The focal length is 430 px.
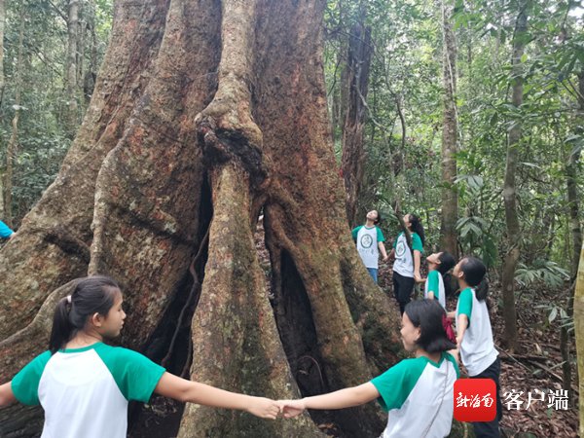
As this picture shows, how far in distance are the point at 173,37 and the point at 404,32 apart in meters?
5.09

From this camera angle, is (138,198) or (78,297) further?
(138,198)

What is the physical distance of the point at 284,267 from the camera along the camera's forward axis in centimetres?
476

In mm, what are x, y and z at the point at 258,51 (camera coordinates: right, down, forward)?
(-387, -1935, 5012)

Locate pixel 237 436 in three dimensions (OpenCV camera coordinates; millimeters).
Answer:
(-357, 1437, 2873)

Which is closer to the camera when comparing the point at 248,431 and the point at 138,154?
the point at 248,431

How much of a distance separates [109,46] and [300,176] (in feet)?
9.32

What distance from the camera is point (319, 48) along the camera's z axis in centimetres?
530

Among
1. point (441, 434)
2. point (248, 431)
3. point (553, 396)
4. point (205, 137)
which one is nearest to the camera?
point (441, 434)

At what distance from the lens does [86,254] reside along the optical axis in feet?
13.2

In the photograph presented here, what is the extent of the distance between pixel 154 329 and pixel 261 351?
124cm

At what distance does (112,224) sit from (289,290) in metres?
2.00

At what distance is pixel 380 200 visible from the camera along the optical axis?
9.48 m

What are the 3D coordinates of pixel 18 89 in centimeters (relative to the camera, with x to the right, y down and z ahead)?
(-581, -276, 923)

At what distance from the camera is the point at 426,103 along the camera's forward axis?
9758mm

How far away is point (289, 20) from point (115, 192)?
10.2 feet

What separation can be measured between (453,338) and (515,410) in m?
3.93

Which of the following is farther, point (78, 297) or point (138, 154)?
point (138, 154)

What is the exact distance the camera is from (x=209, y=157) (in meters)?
3.88

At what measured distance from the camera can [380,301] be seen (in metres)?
4.44

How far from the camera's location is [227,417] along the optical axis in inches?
110

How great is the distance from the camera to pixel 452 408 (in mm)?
2289

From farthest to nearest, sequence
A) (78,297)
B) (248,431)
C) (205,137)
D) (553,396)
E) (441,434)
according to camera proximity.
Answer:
(553,396) → (205,137) → (248,431) → (441,434) → (78,297)
